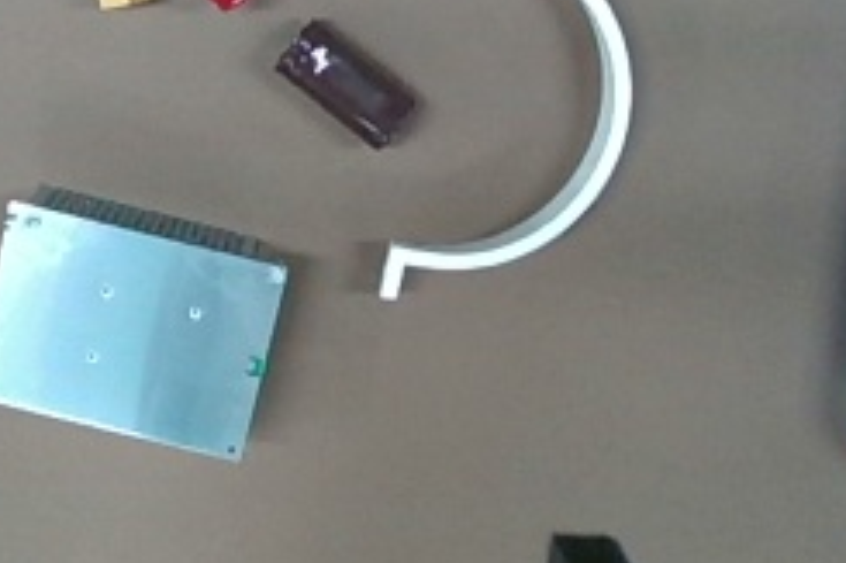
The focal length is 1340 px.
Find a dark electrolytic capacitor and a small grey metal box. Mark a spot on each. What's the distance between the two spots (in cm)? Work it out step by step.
Dark electrolytic capacitor: pixel (329, 67), depth ≈ 59.9 cm
Small grey metal box: pixel (129, 312), depth ≈ 61.3 cm
Offset across the image ≈ 14.4 cm
Depth offset = 61.3 − 59.9 = 1.4 cm
Total distance = √(offset across the image² + depth offset²) = √(14.4² + 1.4²) = 14.5 cm
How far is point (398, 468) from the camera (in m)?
0.658
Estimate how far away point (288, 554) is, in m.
0.670
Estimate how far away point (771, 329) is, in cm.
63.3
